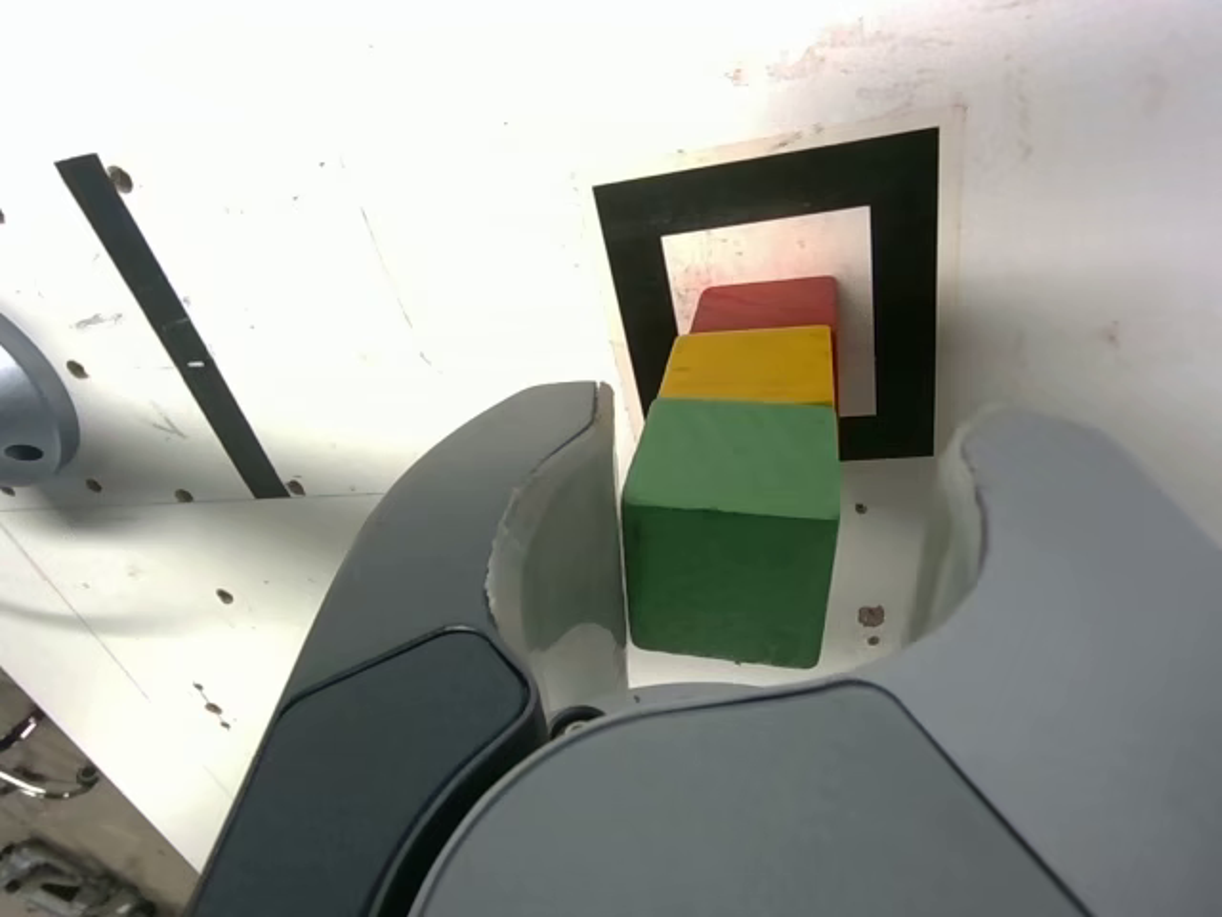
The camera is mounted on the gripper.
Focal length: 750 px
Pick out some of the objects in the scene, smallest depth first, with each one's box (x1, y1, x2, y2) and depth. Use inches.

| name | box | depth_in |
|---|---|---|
| yellow cube | [661, 327, 834, 407] | 6.9 |
| red cube | [691, 277, 838, 399] | 8.5 |

